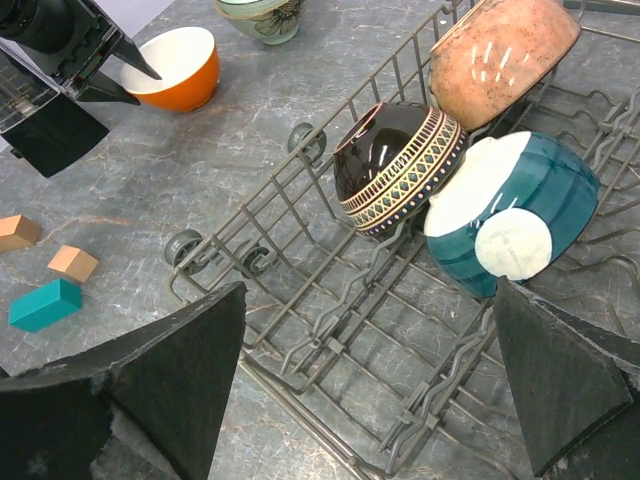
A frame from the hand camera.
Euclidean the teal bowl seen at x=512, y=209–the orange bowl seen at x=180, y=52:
44.8 cm
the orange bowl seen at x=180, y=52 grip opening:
10.9 cm
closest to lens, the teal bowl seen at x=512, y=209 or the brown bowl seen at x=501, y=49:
The teal bowl
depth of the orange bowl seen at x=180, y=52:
49.8 cm
